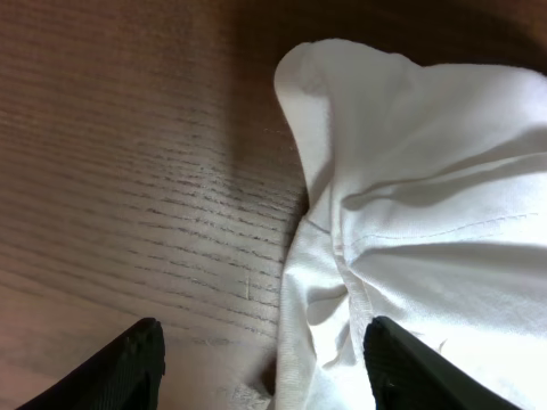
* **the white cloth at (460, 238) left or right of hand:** Right.
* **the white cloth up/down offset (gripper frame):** 3mm up.
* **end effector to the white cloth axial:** 44mm.
